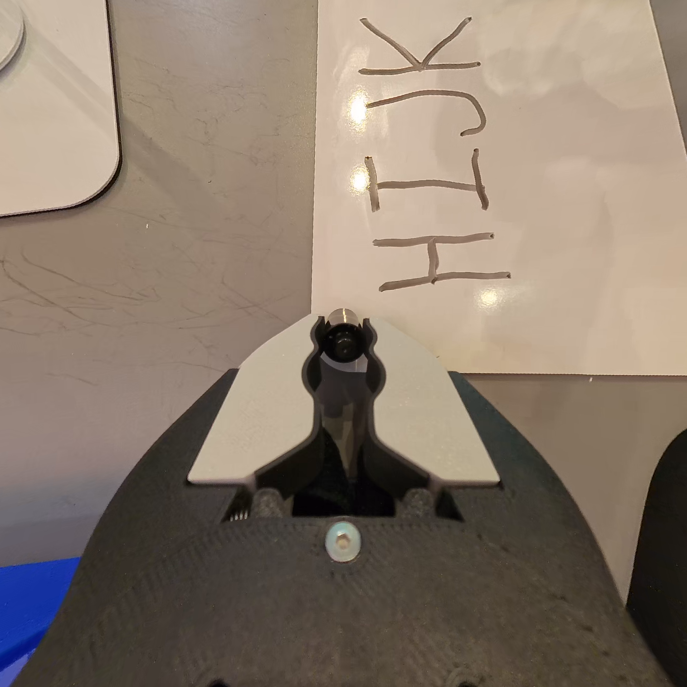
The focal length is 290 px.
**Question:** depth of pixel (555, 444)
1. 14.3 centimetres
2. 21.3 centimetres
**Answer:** 1.

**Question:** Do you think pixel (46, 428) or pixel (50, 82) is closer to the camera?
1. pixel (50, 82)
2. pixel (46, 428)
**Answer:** 2.

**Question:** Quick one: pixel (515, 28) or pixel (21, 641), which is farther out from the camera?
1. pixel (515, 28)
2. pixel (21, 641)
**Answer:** 1.

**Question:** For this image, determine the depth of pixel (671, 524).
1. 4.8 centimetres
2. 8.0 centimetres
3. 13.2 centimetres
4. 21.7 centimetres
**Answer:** 3.

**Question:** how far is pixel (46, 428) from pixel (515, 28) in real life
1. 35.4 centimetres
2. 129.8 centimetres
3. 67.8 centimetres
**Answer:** 1.

